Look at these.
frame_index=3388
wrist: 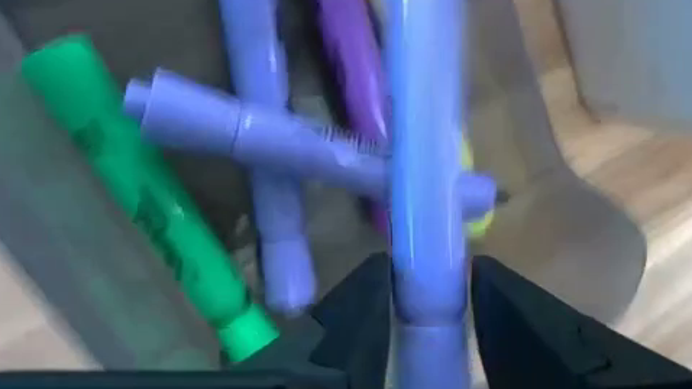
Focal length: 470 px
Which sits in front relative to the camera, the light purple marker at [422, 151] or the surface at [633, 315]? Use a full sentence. Between the light purple marker at [422, 151] and the surface at [633, 315], the one that comes first in depth is the light purple marker at [422, 151].
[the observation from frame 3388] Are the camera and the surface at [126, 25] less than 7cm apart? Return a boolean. False
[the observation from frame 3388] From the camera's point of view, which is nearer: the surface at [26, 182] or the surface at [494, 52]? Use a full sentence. Comparing the surface at [26, 182] and the surface at [494, 52], the smaller distance from the camera belongs to the surface at [26, 182].
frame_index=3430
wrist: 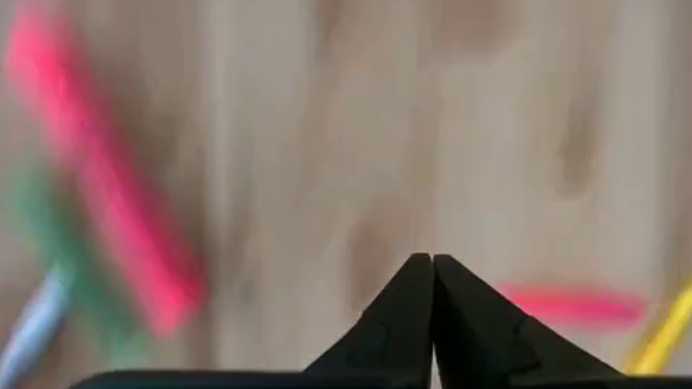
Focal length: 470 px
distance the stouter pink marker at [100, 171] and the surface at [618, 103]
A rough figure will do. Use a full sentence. The distance separating the stouter pink marker at [100, 171] and the surface at [618, 103] is roughly 22cm.
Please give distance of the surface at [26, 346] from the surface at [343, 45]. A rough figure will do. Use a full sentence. Between the surface at [26, 346] and the surface at [343, 45], the distance is 17cm.
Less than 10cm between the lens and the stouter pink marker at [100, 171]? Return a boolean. False
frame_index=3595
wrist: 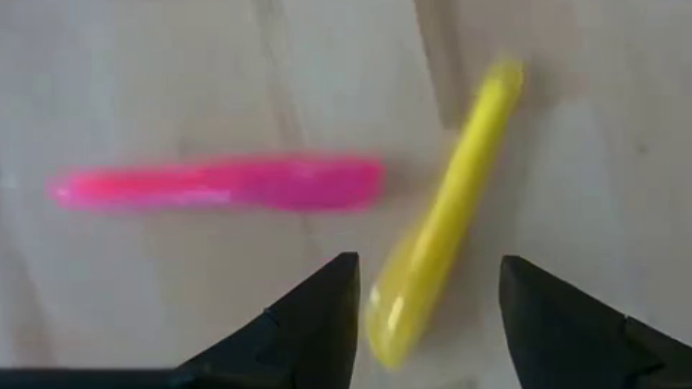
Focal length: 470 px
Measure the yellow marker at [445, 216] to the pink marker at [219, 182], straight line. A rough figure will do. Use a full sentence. The distance of the yellow marker at [445, 216] from the pink marker at [219, 182] is about 6cm.
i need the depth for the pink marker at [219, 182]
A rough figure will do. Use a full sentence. The pink marker at [219, 182] lies at roughly 13cm from the camera.
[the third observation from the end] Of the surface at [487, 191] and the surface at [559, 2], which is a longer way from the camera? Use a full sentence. Depth comparison of the surface at [487, 191] and the surface at [559, 2]: the farther is the surface at [559, 2].
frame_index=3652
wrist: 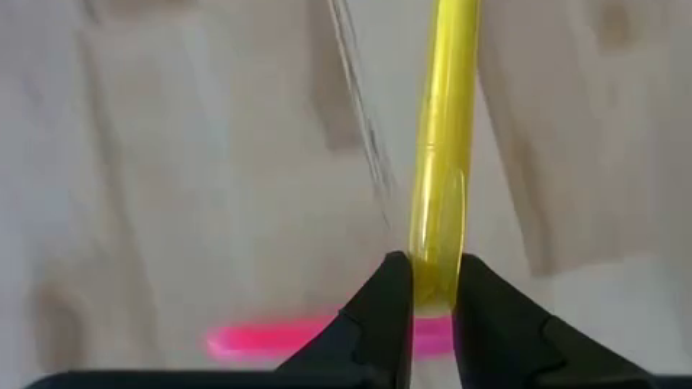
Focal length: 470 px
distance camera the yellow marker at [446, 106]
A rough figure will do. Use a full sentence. The camera depth at the yellow marker at [446, 106] is 9cm.
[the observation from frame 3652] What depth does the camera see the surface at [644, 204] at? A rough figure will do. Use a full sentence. The depth of the surface at [644, 204] is 14cm.
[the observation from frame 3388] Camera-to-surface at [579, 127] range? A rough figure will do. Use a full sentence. From the lens, the surface at [579, 127] is about 21cm away.
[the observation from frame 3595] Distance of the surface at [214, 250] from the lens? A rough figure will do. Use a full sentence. The depth of the surface at [214, 250] is 14cm.
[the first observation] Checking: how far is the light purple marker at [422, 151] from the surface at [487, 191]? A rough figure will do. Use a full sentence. The direct distance between the light purple marker at [422, 151] and the surface at [487, 191] works out to 7cm.
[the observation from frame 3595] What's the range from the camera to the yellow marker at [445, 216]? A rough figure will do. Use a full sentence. Along the camera's viewing axis, the yellow marker at [445, 216] is 12cm out.
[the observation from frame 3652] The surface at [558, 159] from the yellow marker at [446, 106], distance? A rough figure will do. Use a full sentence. The direct distance between the surface at [558, 159] and the yellow marker at [446, 106] works out to 8cm.
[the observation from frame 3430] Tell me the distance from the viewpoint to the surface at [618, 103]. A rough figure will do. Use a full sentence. The surface at [618, 103] appears at a camera distance of 21cm.
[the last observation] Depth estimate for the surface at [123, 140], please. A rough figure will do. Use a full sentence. The distance between the lens and the surface at [123, 140] is 16cm.
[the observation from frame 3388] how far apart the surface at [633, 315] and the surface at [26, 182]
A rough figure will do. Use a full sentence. The 3D distance between the surface at [633, 315] and the surface at [26, 182] comes to 28cm.
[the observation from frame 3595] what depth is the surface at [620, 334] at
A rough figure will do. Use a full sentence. The surface at [620, 334] appears at a camera distance of 6cm.
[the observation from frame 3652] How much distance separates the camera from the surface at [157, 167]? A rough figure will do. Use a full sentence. The camera depth at the surface at [157, 167] is 16cm.
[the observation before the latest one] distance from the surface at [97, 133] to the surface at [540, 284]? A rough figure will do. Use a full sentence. The distance from the surface at [97, 133] to the surface at [540, 284] is 12cm.
